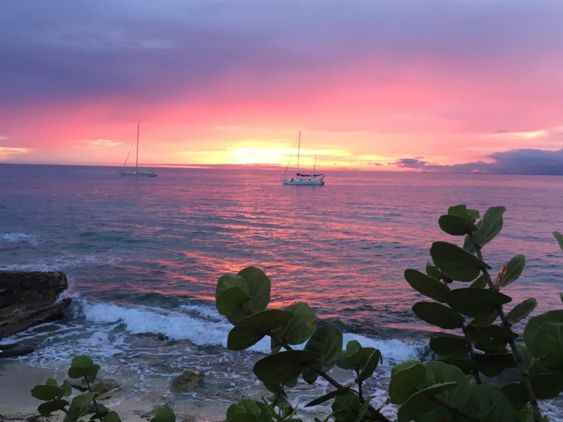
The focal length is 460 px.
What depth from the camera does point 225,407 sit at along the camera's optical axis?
902cm

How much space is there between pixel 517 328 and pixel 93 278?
17774 millimetres

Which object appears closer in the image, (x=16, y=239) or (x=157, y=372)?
(x=157, y=372)

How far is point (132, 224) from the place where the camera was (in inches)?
1647

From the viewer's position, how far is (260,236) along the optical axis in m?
37.2

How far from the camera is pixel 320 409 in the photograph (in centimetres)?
880

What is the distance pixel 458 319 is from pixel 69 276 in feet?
77.3

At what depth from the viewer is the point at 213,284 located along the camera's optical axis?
2112cm

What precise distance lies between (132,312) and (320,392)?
8835mm

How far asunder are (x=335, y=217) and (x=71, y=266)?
32.7 m

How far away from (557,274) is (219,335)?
20.1 m

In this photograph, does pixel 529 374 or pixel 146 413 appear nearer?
pixel 529 374

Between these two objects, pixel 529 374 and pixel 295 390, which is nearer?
pixel 529 374

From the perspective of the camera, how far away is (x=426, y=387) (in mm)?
637

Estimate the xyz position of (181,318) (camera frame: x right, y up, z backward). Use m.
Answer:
(-3.40, -3.66, -15.46)

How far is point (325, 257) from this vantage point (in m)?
29.1

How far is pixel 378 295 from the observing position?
20195 mm

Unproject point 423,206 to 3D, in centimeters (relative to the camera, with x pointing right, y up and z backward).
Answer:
(1970, 63, -6498)

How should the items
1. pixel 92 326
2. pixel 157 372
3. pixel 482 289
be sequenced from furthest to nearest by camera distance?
1. pixel 92 326
2. pixel 157 372
3. pixel 482 289

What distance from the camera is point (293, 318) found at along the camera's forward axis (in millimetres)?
801

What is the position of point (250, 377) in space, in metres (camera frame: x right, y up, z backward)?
(-0.75, -3.96, -10.83)

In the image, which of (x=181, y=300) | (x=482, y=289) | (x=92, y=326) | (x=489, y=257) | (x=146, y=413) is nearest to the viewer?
(x=482, y=289)

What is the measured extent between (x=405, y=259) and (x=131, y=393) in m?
21.8
